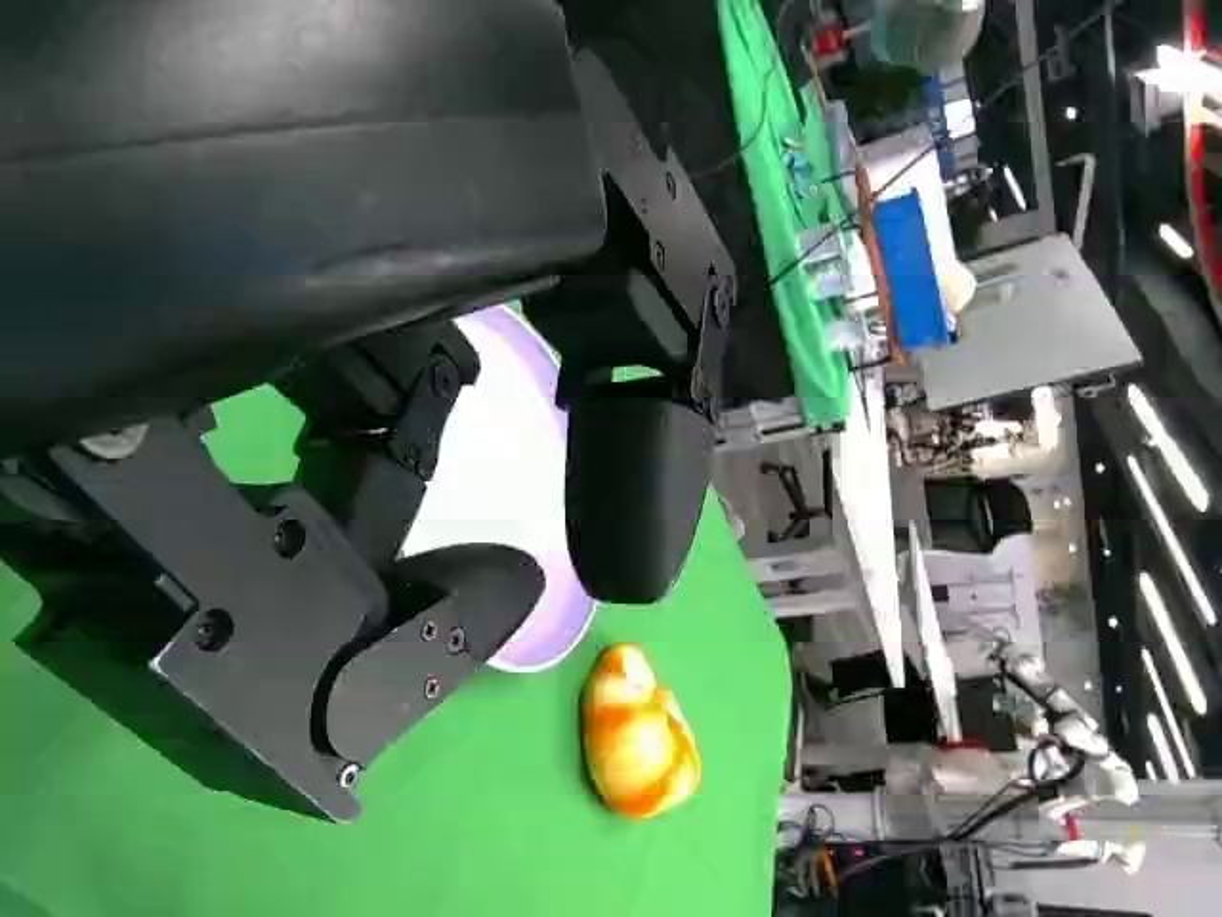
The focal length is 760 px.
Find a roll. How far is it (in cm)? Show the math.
Position in the image: (642, 734)
Opposite edges: (593, 663), (668, 811)
Apparent size = √((668 - 593)² + (811 - 663)²) = 166 px
Actual size ≈ 9.7 cm
Distance = focal length × actual size / apparent size = 760 × 9.7 / 166 = 44.4 cm
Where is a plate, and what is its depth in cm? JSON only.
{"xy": [508, 478], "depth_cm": 42.1}
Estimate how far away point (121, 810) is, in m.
0.211
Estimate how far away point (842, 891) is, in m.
1.899
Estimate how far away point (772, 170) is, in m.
0.913
